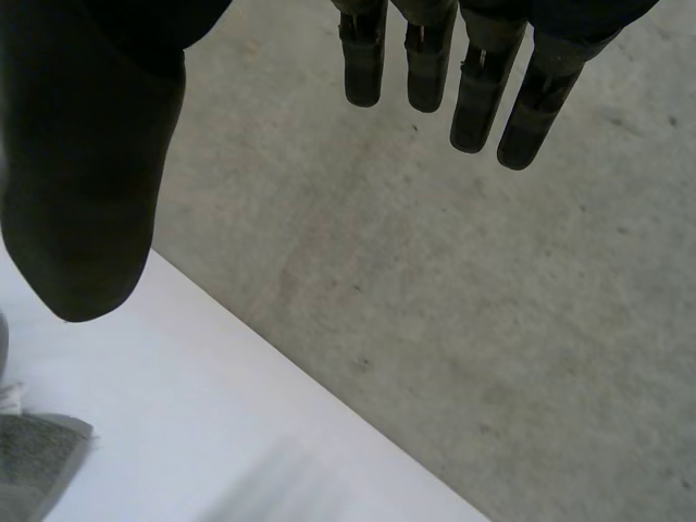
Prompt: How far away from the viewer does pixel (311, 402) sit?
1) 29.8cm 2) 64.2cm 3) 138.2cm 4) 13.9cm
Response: 2

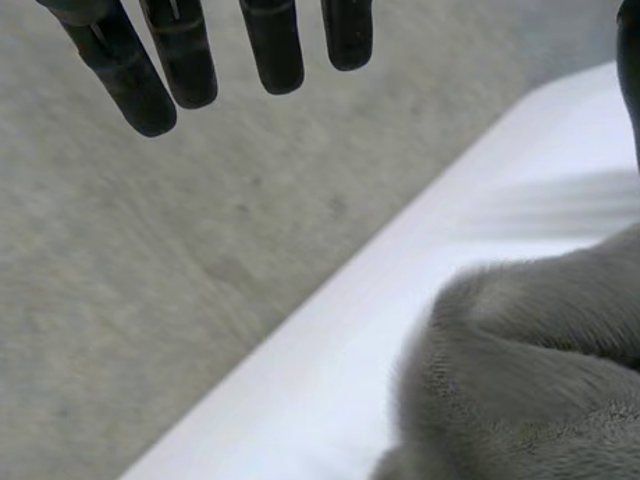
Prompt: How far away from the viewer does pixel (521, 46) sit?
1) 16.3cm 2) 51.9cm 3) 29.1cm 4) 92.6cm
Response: 4

